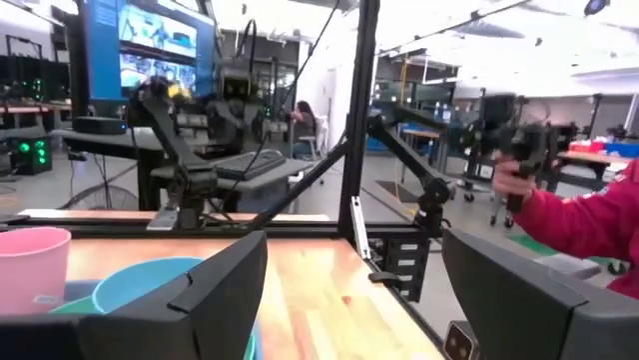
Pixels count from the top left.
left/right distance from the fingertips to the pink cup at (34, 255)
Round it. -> 34 centimeters to the left.
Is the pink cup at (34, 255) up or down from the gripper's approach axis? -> Down.
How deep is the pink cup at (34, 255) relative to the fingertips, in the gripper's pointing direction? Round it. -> 22 centimeters.
